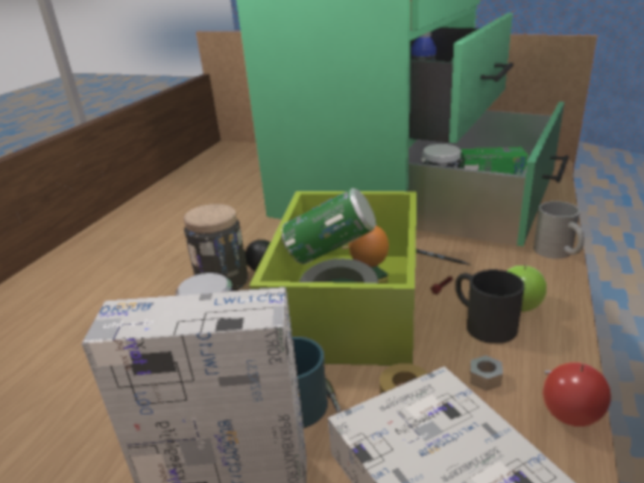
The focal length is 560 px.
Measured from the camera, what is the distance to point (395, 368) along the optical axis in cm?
68.0

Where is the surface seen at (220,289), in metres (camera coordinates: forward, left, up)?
(0.681, 0.120, -0.058)

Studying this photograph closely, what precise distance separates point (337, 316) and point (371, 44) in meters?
0.457

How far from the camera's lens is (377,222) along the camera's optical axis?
0.943 m

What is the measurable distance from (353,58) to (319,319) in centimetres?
45.7

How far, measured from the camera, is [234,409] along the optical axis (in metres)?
0.480

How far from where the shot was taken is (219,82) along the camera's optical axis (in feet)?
5.133

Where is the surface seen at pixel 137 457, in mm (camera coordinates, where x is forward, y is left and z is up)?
(502, 165, -194)

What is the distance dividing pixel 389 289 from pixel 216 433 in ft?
0.876

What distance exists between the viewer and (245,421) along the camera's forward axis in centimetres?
48.6

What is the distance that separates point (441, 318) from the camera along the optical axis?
800mm

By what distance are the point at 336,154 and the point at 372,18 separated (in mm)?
233

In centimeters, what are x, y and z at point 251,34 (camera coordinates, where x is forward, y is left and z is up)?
(99.5, 11.7, 34.8)

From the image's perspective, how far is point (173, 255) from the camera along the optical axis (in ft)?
3.388

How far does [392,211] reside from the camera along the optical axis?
3.050 feet

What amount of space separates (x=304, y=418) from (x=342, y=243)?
0.262 m

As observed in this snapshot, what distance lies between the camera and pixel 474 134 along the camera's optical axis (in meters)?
1.301

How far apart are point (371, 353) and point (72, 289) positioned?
0.532 m
